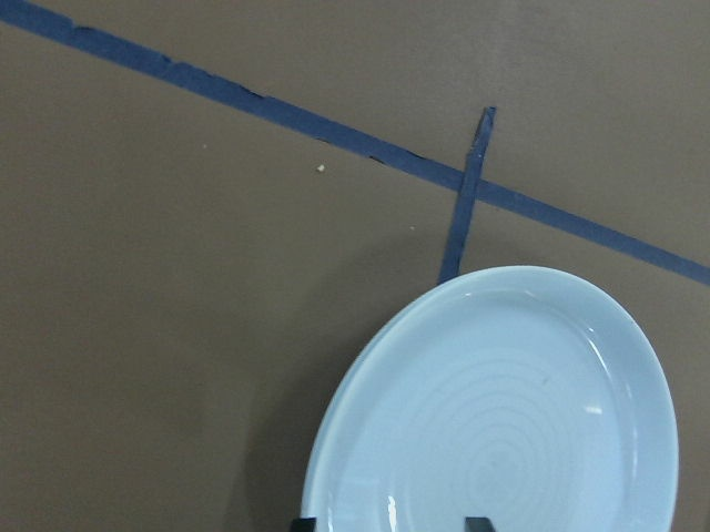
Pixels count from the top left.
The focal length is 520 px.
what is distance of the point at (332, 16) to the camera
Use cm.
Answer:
Around 20.4 cm.
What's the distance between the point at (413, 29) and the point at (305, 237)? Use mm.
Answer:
approx 100 mm
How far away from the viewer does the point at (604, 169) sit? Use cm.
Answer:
About 25.6 cm.
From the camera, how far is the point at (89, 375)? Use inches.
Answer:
6.8 in.
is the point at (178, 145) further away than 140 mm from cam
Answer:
yes
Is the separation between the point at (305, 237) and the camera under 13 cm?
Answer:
no
